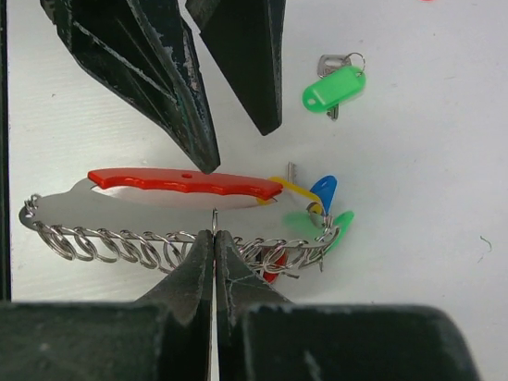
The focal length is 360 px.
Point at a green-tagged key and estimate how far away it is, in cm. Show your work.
Location: (346, 81)
Edges: (304, 106), (363, 72)
Apparent size = √((363 − 304)² + (106 − 72)²) = 68 px
Actual size ≈ 5.0 cm
Depth = focal length × actual size / apparent size = 360 × 5.0 / 68 = 26.5 cm
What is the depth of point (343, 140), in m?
0.252
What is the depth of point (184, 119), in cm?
14.0
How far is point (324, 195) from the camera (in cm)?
23.3
